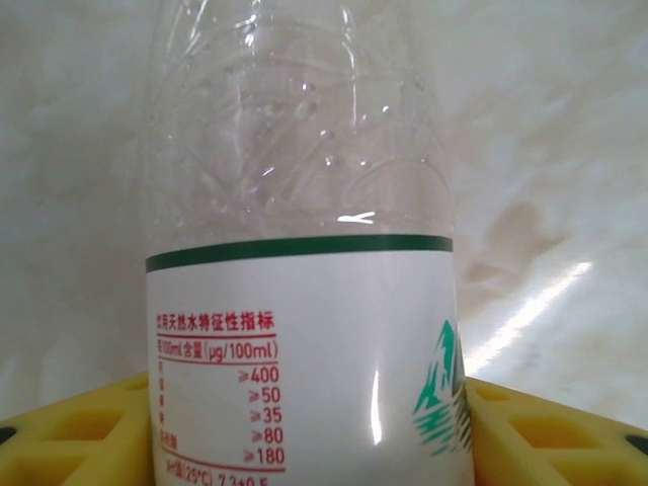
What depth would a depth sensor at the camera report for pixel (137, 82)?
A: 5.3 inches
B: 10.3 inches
A
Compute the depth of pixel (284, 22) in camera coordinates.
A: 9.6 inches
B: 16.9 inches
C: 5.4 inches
C
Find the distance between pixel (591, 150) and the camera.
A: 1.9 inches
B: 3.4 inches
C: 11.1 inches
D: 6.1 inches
D
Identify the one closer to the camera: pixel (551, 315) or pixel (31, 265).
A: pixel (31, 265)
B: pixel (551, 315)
A
